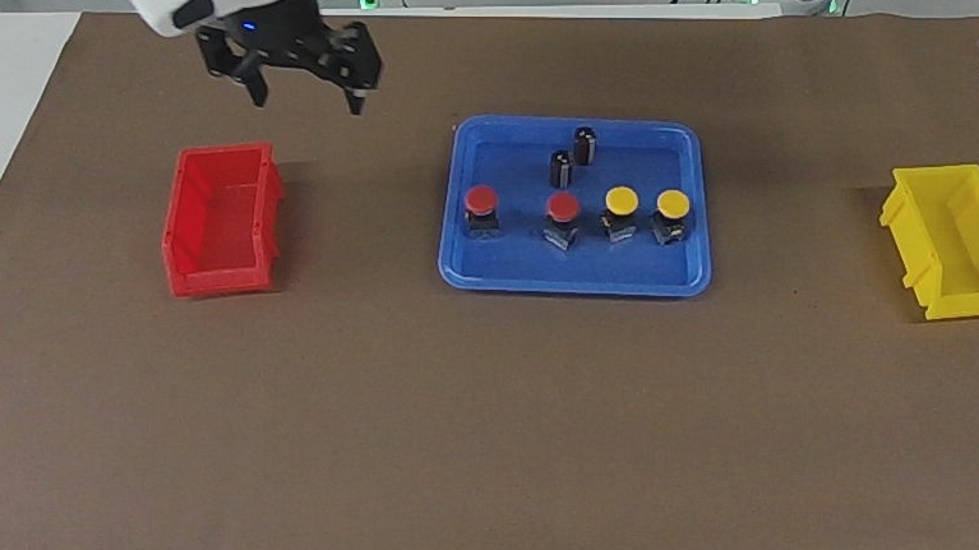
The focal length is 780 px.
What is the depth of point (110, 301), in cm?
94.5
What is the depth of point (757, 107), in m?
1.141
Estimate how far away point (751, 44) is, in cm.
121.6
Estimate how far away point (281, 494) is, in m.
0.822
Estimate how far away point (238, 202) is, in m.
1.025
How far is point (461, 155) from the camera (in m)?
1.052
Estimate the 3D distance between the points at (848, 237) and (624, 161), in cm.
30.7
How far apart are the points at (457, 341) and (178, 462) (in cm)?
32.1
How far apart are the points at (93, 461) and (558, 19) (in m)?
0.842
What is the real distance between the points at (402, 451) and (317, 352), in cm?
15.9
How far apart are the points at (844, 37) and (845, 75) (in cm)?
8.0
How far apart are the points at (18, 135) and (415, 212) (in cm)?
57.2
